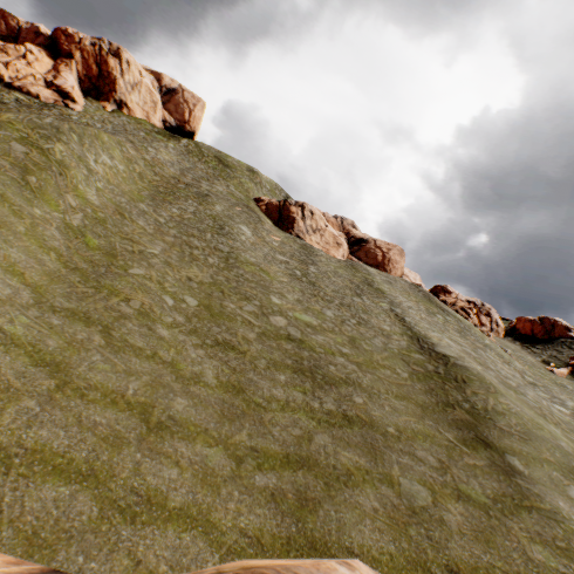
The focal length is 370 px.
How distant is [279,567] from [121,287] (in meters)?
15.9

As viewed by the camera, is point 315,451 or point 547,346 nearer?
point 315,451

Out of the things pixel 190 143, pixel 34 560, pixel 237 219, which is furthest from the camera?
pixel 190 143

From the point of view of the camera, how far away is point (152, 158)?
48.3 m

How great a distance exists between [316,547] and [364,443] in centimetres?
555

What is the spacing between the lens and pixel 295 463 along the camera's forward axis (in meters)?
13.7

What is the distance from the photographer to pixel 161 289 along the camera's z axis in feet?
71.9

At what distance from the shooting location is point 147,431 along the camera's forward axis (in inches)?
493

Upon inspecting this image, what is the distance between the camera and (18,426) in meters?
10.6

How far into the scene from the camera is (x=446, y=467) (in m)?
15.6

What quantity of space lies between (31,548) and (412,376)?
19.9 meters

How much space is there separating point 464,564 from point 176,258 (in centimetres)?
2263

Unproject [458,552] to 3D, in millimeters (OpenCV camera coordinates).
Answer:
(5254, 7993, 11777)

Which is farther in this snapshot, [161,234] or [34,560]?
[161,234]

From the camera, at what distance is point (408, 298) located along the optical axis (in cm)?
4282

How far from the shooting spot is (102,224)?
24.7 metres

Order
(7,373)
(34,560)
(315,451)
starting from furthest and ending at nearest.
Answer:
(315,451) > (7,373) > (34,560)

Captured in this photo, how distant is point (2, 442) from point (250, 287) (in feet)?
60.8

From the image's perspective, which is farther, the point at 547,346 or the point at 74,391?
the point at 547,346

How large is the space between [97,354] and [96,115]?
51840 millimetres

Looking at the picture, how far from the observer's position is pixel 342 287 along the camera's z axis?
37260mm

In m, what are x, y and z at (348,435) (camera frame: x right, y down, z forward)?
(2.61, 6.07, 16.02)

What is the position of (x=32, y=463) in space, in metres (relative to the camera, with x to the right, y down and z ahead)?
(-6.07, 4.17, 9.93)
